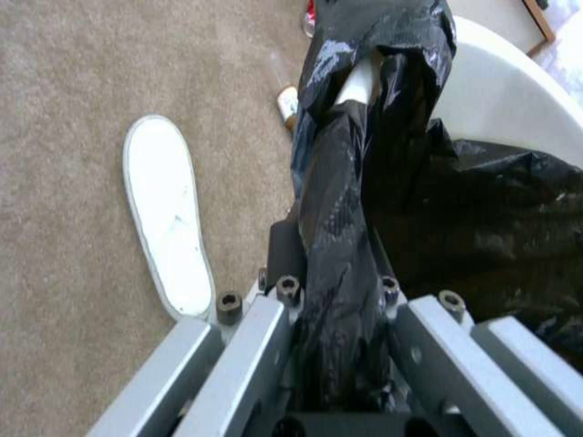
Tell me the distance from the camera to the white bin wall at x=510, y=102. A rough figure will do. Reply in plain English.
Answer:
183 millimeters from the camera.
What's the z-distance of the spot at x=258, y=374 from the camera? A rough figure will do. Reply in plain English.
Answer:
I'd say 74 millimeters.
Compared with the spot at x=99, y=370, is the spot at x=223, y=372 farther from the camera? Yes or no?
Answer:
No
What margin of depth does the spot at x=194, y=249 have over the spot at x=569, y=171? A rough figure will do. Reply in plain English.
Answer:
About 297 millimeters.
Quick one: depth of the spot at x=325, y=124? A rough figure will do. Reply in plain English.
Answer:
It's 110 millimeters away.
